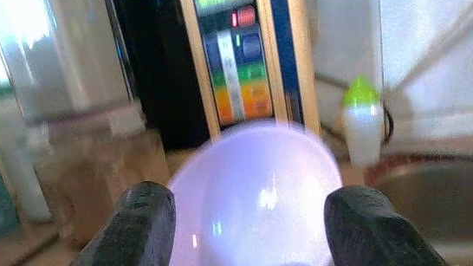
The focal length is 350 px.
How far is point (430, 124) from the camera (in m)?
0.514
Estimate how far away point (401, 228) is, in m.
0.074
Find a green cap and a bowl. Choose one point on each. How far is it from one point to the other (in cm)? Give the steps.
Green cap: at (360, 94), depth ≈ 43.7 cm
Bowl: at (251, 191), depth ≈ 27.4 cm
Offset across the image ≈ 19.3 cm
Depth offset = 43.7 − 27.4 = 16.3 cm
Distance = √(offset across the image² + depth offset²) = √(19.3² + 16.3²) = 25.3 cm
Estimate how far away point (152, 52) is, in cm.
42.5
